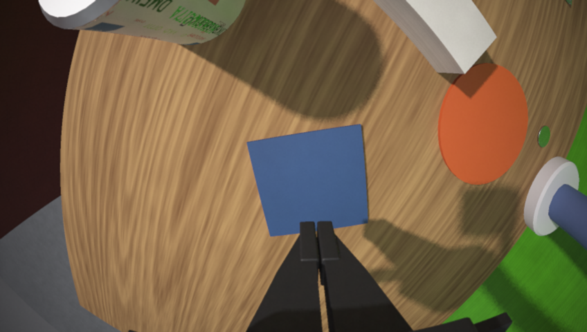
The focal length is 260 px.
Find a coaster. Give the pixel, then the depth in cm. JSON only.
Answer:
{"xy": [482, 124], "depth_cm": 16.2}

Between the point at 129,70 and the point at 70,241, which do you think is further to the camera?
the point at 70,241

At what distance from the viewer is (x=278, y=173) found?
0.18 m

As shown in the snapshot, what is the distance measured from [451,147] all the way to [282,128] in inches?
5.11

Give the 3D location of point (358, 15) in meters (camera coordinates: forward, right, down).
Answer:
(0.145, 0.043, -0.100)

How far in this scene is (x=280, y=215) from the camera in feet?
0.64

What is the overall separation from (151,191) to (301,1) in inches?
7.48

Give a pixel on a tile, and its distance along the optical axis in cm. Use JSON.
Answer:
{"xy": [311, 178], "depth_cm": 18.4}

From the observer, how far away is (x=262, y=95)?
6.57 inches

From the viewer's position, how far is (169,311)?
0.26 m

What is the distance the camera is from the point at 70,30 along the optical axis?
305 millimetres

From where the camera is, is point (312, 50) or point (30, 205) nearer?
point (312, 50)

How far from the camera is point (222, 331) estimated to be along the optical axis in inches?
10.33

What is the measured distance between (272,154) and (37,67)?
18.87 inches

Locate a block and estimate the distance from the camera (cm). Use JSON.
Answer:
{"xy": [442, 30], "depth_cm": 11.4}

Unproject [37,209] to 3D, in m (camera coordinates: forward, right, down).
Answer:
(0.373, -0.596, 0.102)

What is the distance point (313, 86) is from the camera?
16.4 centimetres

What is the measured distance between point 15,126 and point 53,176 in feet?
0.63

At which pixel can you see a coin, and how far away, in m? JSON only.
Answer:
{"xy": [543, 136], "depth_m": 0.162}

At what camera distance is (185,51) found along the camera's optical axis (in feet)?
0.51

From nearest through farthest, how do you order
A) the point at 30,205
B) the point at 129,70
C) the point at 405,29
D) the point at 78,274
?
1. the point at 405,29
2. the point at 129,70
3. the point at 78,274
4. the point at 30,205
